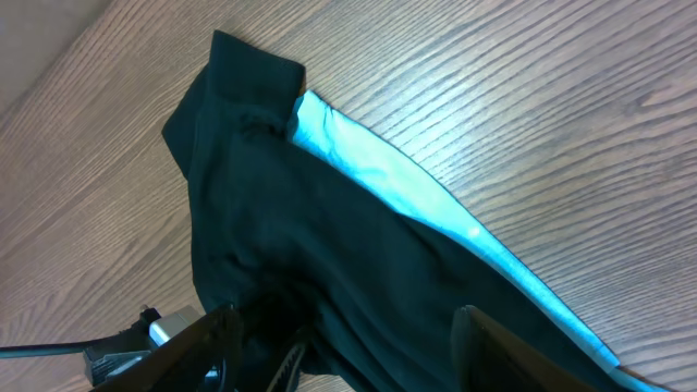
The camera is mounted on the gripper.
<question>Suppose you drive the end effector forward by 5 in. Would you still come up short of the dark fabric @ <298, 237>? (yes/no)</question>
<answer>yes</answer>
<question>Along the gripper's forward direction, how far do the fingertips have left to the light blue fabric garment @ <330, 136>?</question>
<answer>Approx. 10.1 in.</answer>
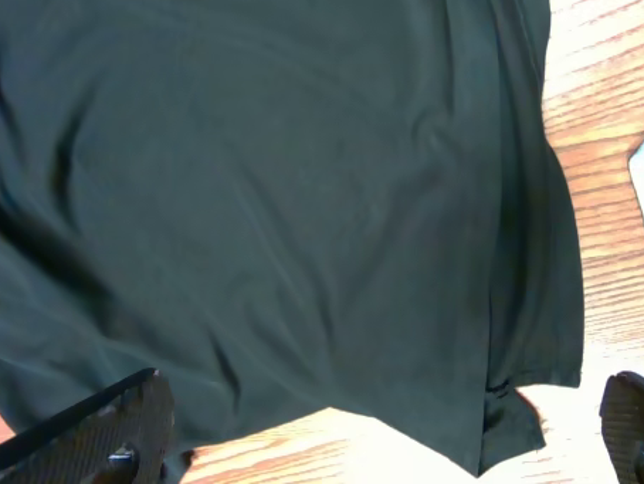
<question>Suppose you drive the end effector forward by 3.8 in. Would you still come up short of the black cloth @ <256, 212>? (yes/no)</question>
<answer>yes</answer>
